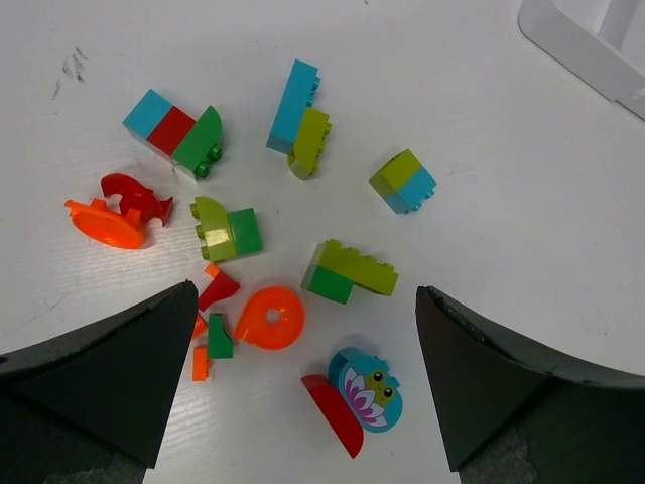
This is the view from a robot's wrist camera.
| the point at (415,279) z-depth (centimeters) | 34.6 |
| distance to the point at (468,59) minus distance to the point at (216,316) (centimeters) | 7.8 |
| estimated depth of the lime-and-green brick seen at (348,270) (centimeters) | 30.0 |
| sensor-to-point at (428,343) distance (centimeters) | 13.5 |
